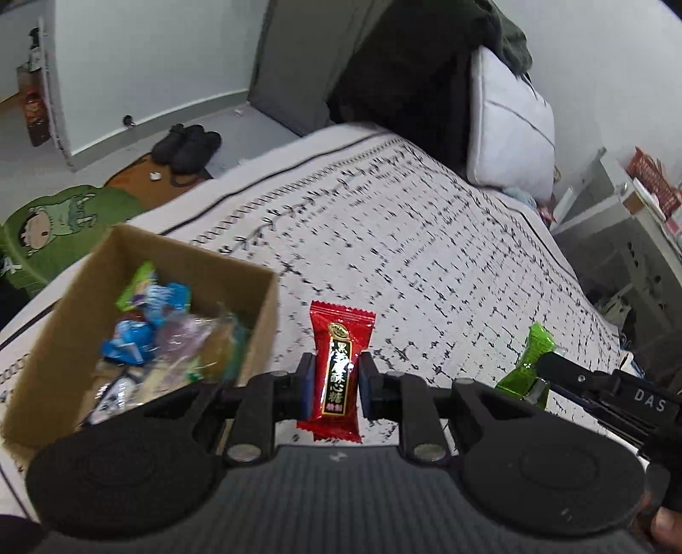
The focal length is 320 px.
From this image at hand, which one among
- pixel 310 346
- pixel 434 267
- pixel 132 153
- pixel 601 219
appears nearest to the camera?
pixel 310 346

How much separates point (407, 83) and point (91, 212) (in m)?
0.970

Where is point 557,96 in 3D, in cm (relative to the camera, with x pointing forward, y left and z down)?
(62.1, -62.6, -53.5)

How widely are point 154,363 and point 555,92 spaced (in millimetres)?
1056

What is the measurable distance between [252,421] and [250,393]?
1.6 cm

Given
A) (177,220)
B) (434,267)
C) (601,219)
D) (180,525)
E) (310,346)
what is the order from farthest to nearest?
1. (601,219)
2. (434,267)
3. (177,220)
4. (310,346)
5. (180,525)

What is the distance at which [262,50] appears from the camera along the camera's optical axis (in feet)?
3.760

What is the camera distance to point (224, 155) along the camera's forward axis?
1.101 m

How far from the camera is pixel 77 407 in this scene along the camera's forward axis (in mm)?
187

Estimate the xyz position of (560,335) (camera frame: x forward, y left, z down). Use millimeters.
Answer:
(393, -340, 79)

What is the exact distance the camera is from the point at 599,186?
0.664 metres

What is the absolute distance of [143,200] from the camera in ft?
2.826

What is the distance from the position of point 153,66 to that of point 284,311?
3.846ft

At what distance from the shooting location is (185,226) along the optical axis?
328mm

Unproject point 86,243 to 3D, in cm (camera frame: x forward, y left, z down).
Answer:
(71.8, 74.3, -12.1)

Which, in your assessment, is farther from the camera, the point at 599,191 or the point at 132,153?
the point at 132,153

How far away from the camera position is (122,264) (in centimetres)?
23.4

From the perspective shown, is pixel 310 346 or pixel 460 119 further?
pixel 460 119

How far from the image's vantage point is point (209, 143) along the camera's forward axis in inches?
40.71

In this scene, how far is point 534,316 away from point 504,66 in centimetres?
49.8

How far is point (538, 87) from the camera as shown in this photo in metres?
0.644

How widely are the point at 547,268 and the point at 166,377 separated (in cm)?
57.1

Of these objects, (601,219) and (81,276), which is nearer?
(81,276)
